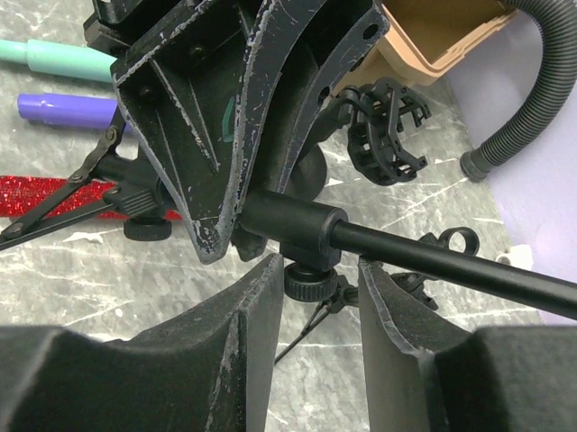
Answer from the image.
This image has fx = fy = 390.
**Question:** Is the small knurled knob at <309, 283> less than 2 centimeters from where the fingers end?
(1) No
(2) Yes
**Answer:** (2)

